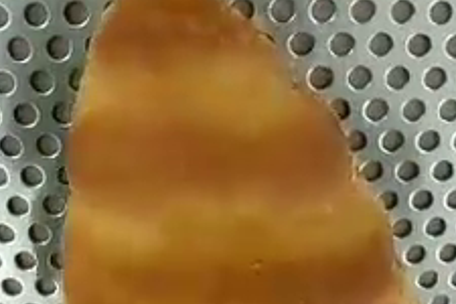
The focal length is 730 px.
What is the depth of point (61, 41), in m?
0.15
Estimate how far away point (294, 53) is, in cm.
14.5
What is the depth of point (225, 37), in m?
0.12
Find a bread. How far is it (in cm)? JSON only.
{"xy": [242, 302], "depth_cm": 11.6}
